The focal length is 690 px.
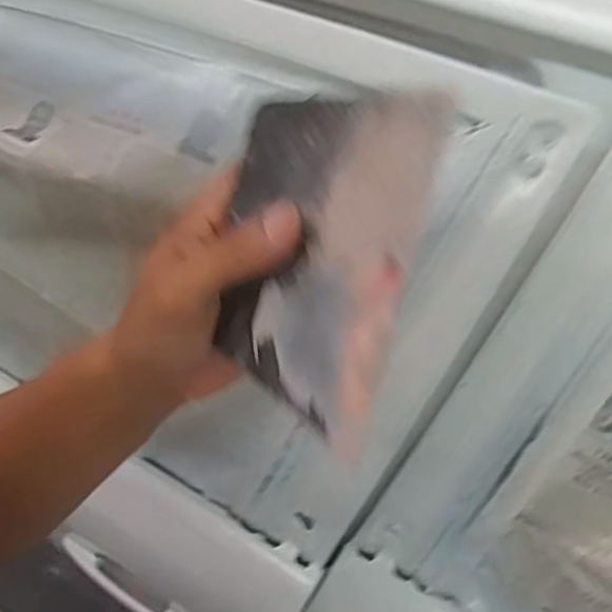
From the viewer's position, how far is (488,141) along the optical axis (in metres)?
0.340

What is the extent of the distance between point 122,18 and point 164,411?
242mm

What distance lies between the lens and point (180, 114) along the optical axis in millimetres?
406

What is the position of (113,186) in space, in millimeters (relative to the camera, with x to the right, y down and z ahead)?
(-119, -73, 415)

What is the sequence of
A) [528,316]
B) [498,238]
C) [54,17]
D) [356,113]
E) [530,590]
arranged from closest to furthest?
[356,113] < [498,238] < [528,316] < [54,17] < [530,590]

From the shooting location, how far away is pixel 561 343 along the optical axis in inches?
15.51

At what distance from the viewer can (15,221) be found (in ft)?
1.696

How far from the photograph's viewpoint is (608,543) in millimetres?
445

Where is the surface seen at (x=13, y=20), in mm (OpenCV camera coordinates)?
(-200, -195, 450)

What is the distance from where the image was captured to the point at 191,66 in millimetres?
405

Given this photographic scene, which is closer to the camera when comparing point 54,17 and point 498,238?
point 498,238

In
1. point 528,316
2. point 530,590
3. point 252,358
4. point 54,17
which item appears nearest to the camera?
point 252,358

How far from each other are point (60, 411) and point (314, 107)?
0.205 meters

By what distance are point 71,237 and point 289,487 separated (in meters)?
0.249

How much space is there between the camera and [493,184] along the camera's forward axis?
0.346m

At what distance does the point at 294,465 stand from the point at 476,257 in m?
0.223

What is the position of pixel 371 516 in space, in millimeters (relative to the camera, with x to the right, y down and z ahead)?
(51, 165, 558)

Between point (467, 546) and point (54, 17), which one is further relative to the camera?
point (467, 546)

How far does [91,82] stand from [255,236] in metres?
0.226

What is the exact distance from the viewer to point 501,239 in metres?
0.359

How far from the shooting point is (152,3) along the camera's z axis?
0.398 m

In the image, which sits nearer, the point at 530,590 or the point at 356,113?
the point at 356,113

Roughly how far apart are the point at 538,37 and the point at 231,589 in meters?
0.518
